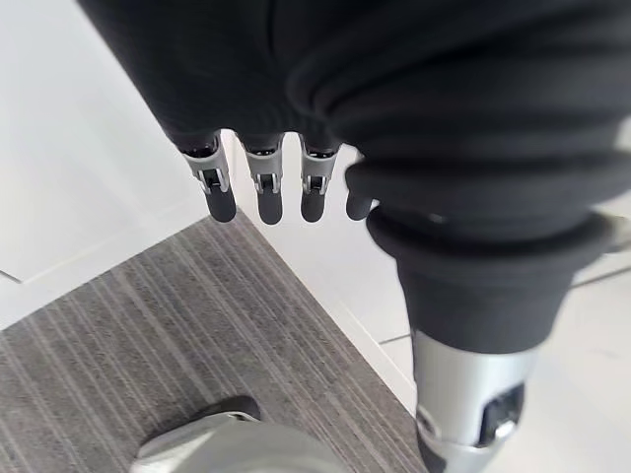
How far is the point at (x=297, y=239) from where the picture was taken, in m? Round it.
0.57

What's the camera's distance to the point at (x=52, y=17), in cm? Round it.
21

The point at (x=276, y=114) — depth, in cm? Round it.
8

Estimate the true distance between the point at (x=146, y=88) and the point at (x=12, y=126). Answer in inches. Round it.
11

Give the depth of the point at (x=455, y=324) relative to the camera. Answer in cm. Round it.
6

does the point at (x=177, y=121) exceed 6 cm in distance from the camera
Yes

